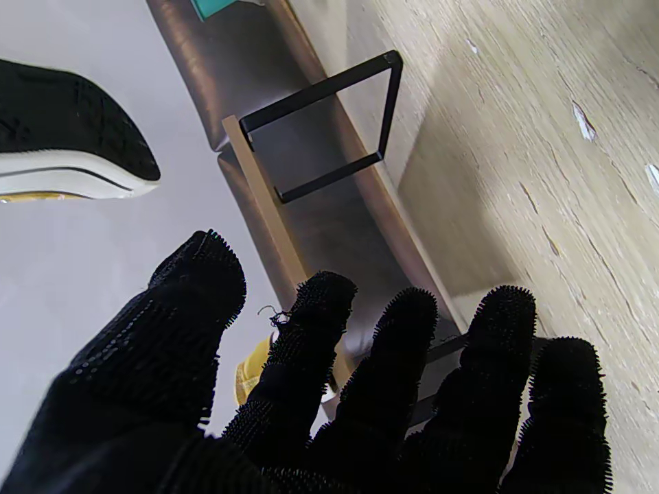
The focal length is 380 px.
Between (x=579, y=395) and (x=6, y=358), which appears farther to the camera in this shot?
(x=6, y=358)

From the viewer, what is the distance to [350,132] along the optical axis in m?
0.607

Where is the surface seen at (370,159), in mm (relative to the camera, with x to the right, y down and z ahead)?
(56, -120, 526)

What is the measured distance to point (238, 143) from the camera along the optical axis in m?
0.332

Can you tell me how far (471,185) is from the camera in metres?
0.302

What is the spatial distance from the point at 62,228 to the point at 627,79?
2.210 feet

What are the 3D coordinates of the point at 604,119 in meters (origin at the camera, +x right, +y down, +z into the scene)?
(0.116, -0.054, 0.162)

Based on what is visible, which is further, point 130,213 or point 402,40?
point 130,213

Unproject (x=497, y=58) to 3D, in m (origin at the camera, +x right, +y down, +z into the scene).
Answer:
(0.092, -0.103, 0.212)

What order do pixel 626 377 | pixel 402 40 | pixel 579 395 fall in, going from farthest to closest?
pixel 402 40, pixel 626 377, pixel 579 395

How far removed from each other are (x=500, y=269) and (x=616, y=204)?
5.88 inches

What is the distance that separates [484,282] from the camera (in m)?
0.362

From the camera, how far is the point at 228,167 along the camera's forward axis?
60.1 centimetres

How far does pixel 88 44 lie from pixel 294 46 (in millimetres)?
340

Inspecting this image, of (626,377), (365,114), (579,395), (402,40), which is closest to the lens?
(579,395)

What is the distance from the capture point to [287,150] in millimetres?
603

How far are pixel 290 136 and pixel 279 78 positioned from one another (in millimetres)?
107

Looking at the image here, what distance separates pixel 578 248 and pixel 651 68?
0.102 meters

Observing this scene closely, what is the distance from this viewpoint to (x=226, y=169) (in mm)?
600

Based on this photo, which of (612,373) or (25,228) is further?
(25,228)

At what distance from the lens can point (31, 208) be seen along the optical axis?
0.570m

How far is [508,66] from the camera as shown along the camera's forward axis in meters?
0.206

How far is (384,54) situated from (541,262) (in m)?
0.218
